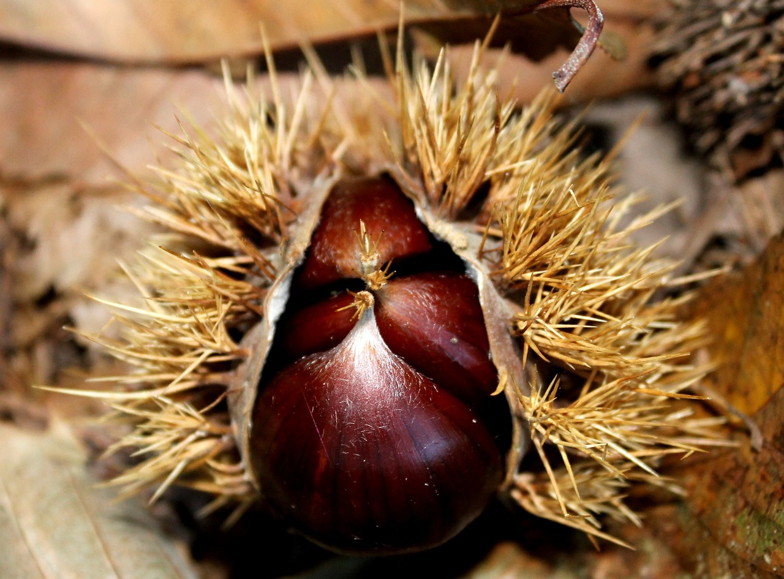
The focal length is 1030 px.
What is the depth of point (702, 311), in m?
0.13
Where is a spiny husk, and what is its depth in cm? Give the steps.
Position in the image: (506, 243)
Edges: (163, 238), (699, 328)
Apparent size = √((699 − 163)² + (328 − 238)²) = 544 px
True size ≈ 6.0 cm
Depth = focal length × true size / apparent size = 1030 × 6.0 / 544 = 11.4 cm
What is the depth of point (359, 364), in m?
0.10
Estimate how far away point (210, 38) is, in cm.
13.9
